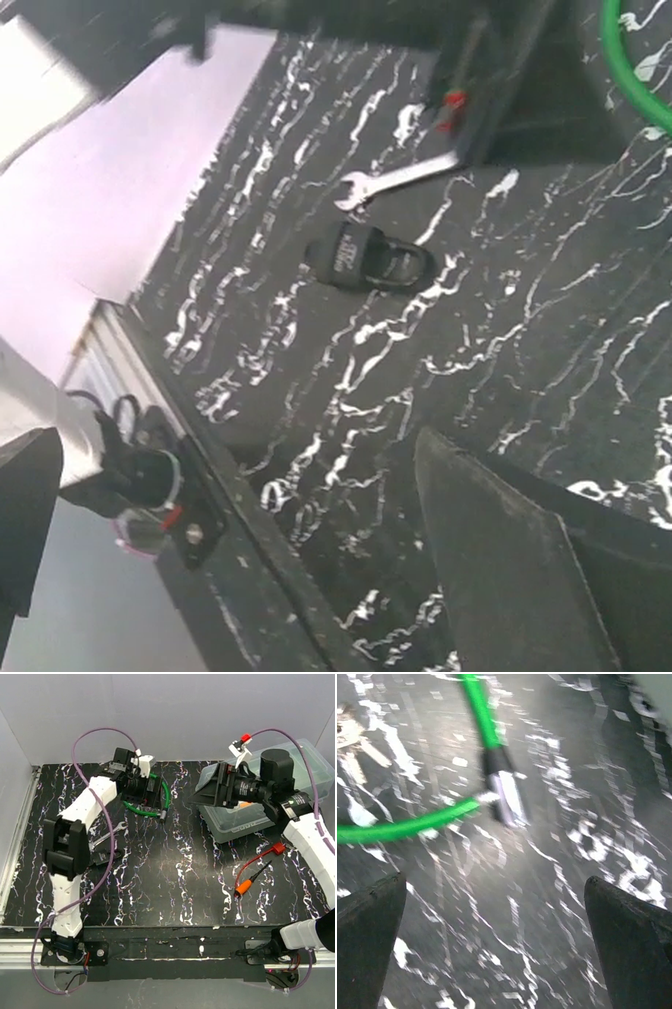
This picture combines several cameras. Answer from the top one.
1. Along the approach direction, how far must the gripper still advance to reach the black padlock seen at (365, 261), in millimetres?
Approximately 322 mm.
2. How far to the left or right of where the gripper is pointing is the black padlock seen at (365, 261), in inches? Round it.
Something like 4 in to the right.
